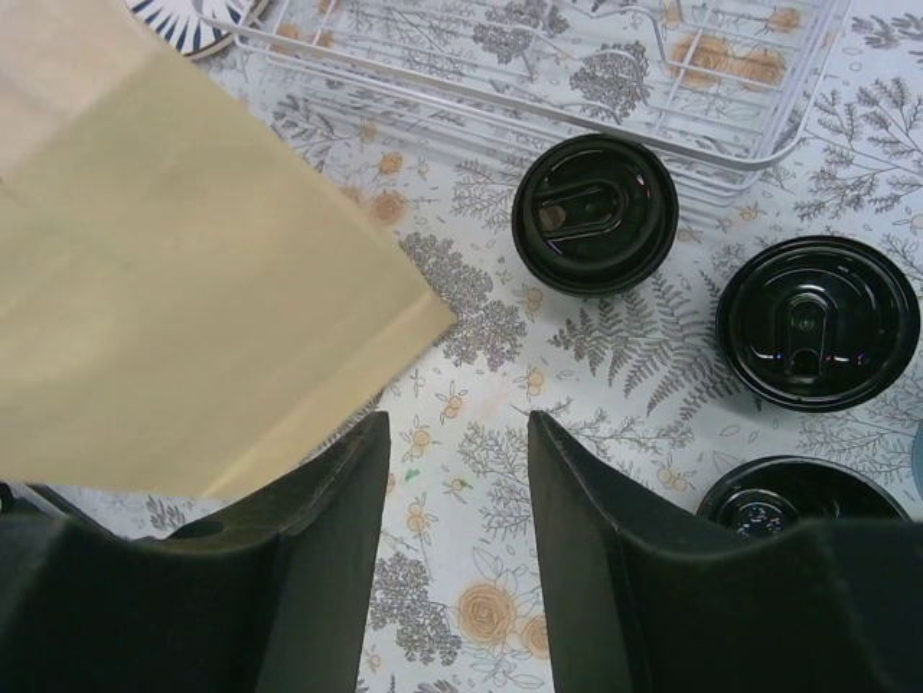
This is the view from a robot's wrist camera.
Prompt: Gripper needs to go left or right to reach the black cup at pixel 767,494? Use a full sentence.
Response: Measured against the claw, the black cup at pixel 767,494 lies right.

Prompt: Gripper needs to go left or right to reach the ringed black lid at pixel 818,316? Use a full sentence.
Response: Measured against the claw, the ringed black lid at pixel 818,316 lies right.

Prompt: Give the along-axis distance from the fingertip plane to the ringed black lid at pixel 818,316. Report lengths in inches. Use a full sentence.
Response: Along where the gripper points, the separation between its tips and the ringed black lid at pixel 818,316 is 4.9 in.

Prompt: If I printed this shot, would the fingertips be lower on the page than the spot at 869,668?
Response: No.

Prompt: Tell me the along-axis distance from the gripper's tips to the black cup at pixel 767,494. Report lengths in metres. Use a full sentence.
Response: Ignoring sideways offset, the black cup at pixel 767,494 is ahead of the fingertips along the approach axis by 0.067 m.

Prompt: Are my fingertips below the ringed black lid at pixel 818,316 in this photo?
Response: Yes.

